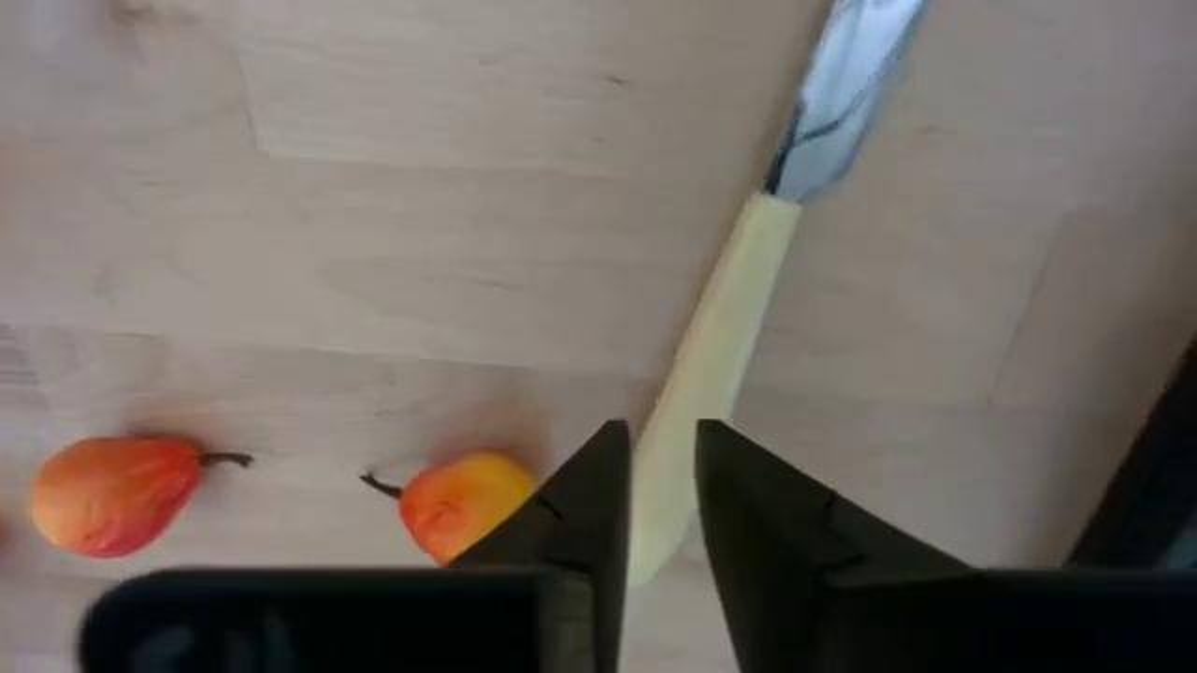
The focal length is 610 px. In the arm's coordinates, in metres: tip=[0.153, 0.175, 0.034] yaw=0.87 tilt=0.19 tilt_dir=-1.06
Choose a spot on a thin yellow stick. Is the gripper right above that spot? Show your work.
Thin yellow stick: at (721, 337)
Where the gripper would land: (657, 347)
Error right in the picture ~ 0.014 m
Error up in the picture ~ 0.005 m
Picture right, in the arm's axes = (cos(yaw), sin(yaw)) = (cos(0.87), sin(0.87)) = (0.645, 0.764)
Picture up, in the arm's axes = (-sin(yaw), cos(yaw)) = (-0.764, 0.645)
Move = error right * picture right + error up * picture up = 0.014 * (0.645, 0.764) + 0.005 * (-0.764, 0.645) = (0.005, 0.014) m
New position = tip + move = (0.153, 0.175) + (0.005, 0.014) = (0.158, 0.189) m
Length of the move = sqrt(0.005**2 + 0.014**2) = 0.015 m
Lined up (within 0.02 m)? 0.015 < 0.02, so yes
